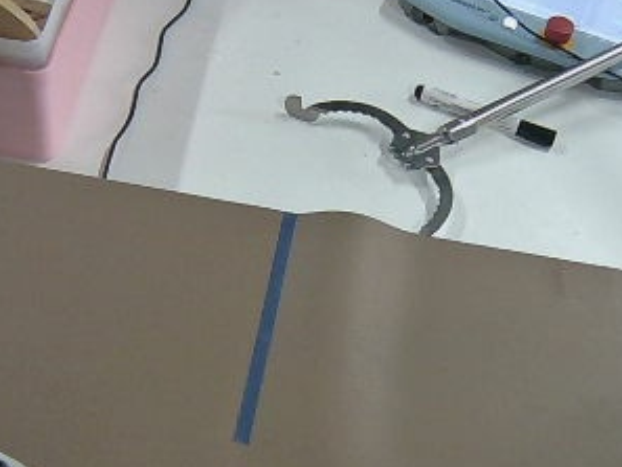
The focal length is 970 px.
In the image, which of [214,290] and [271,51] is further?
[271,51]

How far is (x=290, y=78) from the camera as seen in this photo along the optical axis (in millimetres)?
971

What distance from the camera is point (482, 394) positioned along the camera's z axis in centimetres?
61.4

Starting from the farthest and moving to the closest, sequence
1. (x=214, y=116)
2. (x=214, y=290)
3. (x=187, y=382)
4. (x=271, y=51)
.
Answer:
(x=271, y=51) → (x=214, y=116) → (x=214, y=290) → (x=187, y=382)

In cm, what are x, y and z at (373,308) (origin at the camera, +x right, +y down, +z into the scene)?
(4.2, 5.1, 65.4)

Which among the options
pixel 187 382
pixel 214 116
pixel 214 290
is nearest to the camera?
pixel 187 382

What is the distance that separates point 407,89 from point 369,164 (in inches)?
4.61

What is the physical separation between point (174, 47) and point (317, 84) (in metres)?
0.14

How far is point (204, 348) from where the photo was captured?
2.035 feet

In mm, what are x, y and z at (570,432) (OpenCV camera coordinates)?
(165, 126, 600)

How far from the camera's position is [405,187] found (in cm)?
88.5

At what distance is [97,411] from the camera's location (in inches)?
22.96

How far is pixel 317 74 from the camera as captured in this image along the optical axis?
979 mm

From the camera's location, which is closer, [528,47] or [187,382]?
[187,382]

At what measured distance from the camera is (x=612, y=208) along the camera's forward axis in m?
0.89

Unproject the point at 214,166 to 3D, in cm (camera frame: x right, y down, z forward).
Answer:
(-8.4, -5.8, 88.1)

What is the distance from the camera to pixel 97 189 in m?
0.70

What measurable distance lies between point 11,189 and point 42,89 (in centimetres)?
12.9

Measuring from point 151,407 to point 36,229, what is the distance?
0.16 metres

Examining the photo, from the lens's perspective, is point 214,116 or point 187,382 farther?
point 214,116

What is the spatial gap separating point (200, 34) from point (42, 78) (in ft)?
0.81

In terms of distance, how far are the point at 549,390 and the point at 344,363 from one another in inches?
5.33

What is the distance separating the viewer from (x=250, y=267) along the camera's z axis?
0.67m
